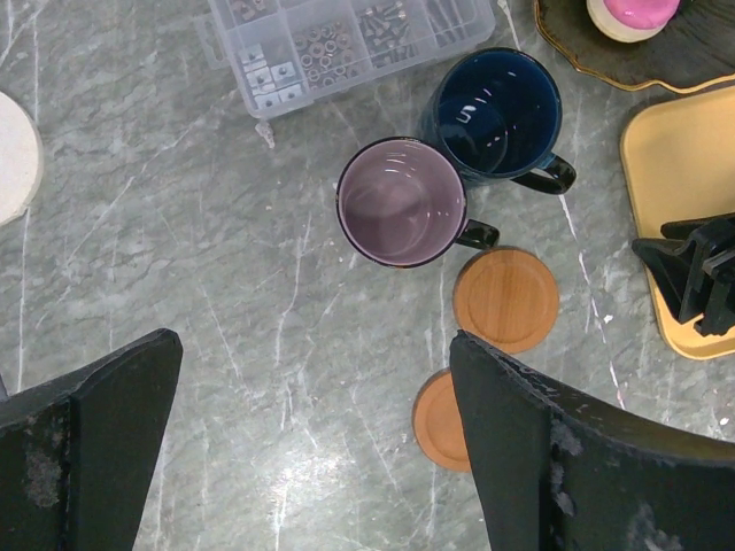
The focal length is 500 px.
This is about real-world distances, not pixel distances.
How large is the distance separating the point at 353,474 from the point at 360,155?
0.886ft

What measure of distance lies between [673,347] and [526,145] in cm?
22.7

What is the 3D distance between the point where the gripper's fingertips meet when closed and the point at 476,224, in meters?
0.233

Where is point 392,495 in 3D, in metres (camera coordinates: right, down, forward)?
(0.021, 0.192, 0.433)

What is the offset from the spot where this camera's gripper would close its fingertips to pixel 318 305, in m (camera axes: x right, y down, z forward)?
(-0.025, 0.007, 0.273)

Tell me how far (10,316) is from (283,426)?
0.248 metres

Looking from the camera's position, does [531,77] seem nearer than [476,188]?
Yes

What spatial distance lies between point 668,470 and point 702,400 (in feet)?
1.612

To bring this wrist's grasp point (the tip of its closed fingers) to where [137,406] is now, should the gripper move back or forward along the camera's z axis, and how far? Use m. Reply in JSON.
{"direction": "back", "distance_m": 0.035}

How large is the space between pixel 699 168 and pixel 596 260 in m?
0.121

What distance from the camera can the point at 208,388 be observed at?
0.413 m

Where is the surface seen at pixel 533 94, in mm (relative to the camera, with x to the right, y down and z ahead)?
(119, -131, 367)

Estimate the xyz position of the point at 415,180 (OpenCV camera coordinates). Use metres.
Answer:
(0.038, -0.078, 0.413)

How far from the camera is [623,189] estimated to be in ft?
1.462

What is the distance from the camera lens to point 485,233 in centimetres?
35.8

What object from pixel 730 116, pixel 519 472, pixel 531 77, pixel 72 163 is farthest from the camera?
pixel 730 116

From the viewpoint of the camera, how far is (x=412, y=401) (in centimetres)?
43.2

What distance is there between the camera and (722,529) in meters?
0.053

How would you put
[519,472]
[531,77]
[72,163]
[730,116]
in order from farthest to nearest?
[730,116], [72,163], [531,77], [519,472]

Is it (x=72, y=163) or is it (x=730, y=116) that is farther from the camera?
(x=730, y=116)

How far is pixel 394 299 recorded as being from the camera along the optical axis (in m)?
0.428

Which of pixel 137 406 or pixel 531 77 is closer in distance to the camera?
pixel 137 406

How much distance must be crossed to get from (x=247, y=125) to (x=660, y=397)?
43.2cm

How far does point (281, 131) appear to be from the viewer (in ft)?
1.355

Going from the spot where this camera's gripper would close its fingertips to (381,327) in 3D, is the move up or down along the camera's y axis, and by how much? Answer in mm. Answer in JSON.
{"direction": "down", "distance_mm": 26}

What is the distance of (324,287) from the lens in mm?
421

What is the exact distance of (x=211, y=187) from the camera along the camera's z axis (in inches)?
16.07
